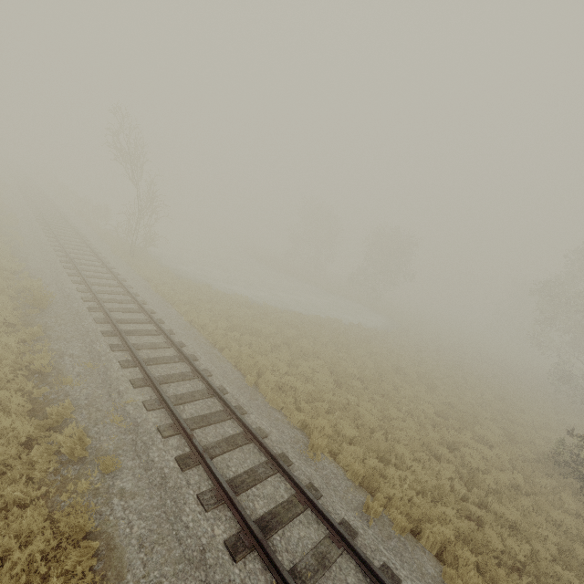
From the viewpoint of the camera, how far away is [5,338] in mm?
8336

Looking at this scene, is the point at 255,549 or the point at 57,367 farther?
the point at 57,367

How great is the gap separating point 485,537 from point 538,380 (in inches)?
1154

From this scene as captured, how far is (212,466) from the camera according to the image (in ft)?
20.3

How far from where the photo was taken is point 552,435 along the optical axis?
16.2 meters

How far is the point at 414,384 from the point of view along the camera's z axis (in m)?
17.0

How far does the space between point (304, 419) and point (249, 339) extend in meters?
6.35

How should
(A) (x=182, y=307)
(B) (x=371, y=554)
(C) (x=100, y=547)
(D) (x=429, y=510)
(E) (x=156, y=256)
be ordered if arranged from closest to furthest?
(C) (x=100, y=547)
(B) (x=371, y=554)
(D) (x=429, y=510)
(A) (x=182, y=307)
(E) (x=156, y=256)

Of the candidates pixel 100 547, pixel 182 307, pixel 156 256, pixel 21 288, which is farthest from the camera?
pixel 156 256

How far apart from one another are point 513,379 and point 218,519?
30.2 meters

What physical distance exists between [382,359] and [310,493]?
43.8ft

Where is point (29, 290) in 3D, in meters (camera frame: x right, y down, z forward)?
(-10.36, -0.05, 11.53)

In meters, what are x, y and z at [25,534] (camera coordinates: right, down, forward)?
(-4.11, 3.73, 4.50)

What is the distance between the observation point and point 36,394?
23.2 ft

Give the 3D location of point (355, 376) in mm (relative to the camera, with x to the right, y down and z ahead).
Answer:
(3297, 4388, 15180)

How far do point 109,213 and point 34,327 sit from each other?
28087 millimetres

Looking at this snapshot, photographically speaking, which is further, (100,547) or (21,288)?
(21,288)

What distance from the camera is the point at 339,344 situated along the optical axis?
62.7 ft

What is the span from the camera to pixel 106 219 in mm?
32219

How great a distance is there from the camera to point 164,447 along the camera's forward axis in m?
6.52

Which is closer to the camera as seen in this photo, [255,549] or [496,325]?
[255,549]

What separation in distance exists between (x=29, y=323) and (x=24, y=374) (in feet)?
8.89

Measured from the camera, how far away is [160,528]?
16.7ft
